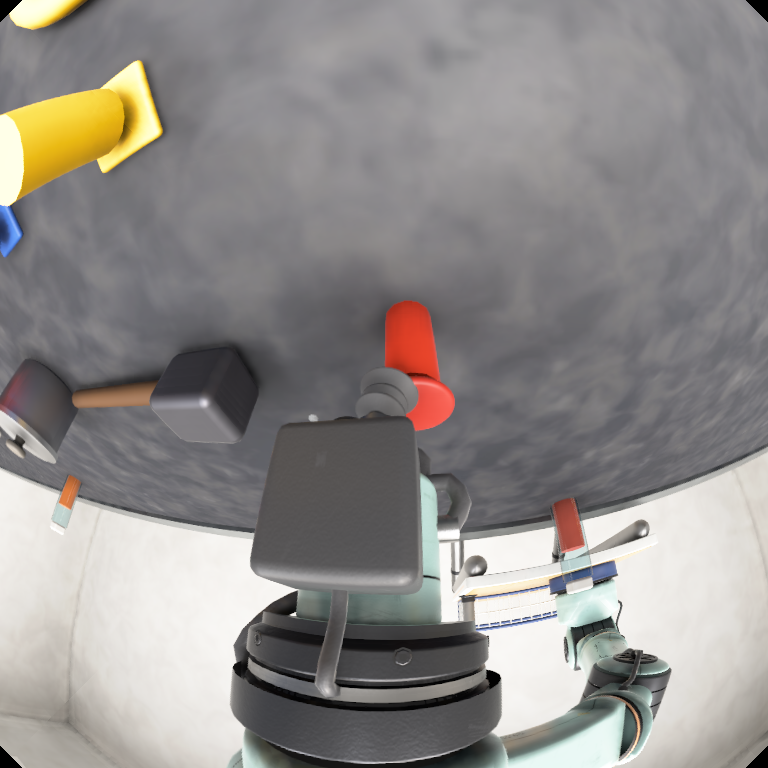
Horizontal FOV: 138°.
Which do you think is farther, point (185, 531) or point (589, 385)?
point (185, 531)

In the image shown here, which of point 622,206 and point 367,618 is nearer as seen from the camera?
point 367,618

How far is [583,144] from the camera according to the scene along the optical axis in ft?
0.317

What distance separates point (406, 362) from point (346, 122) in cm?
11.0

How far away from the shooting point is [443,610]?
2.142m

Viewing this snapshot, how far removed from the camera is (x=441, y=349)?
0.648 ft

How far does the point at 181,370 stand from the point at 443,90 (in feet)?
0.693

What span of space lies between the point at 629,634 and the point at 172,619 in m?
4.418

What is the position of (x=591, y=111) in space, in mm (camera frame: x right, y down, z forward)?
(93, -123, 83)

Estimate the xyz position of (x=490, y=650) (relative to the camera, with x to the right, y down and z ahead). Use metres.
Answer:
(0.858, 2.147, 1.825)

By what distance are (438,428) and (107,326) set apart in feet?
0.934

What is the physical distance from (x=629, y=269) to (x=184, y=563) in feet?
13.022

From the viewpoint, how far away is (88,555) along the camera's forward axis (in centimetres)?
262.4

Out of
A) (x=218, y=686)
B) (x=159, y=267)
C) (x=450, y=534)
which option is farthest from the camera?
(x=218, y=686)

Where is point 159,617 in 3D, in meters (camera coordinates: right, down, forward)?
(-2.437, 2.534, 2.167)

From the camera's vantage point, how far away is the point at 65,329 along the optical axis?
174 mm

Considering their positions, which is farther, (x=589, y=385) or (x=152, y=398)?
(x=589, y=385)

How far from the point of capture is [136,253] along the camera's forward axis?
5.43 inches

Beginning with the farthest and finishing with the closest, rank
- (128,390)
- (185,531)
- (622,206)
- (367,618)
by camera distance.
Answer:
(185,531) → (128,390) → (622,206) → (367,618)

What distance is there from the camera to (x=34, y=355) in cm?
19.4

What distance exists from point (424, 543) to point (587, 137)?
0.579 feet

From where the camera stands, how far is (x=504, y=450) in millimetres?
294

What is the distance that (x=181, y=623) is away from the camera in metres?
2.146
